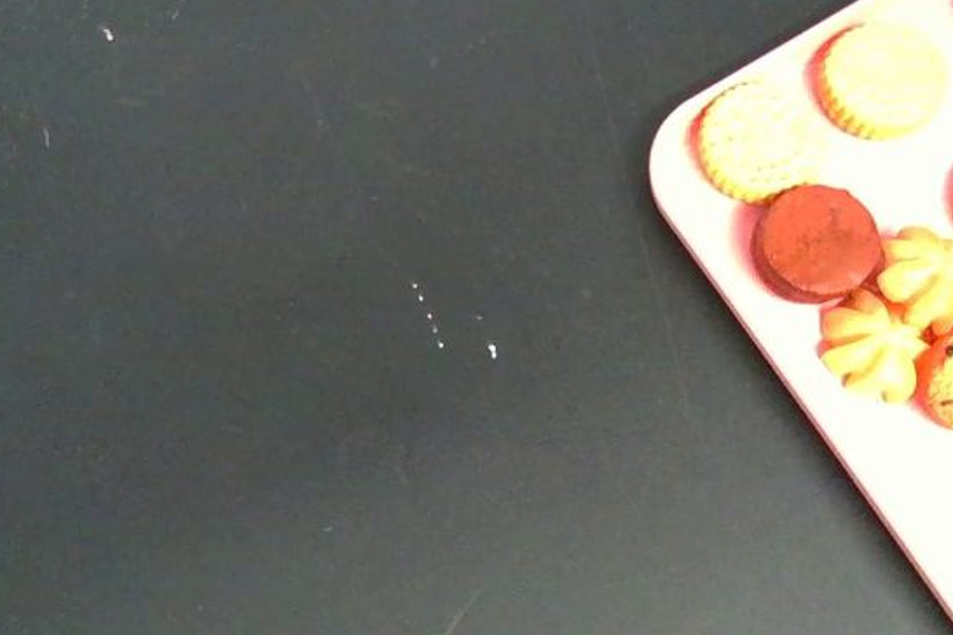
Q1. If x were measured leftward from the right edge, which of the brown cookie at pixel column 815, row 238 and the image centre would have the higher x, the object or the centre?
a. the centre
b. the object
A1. a.

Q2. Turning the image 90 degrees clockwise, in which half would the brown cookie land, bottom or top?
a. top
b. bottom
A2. b.

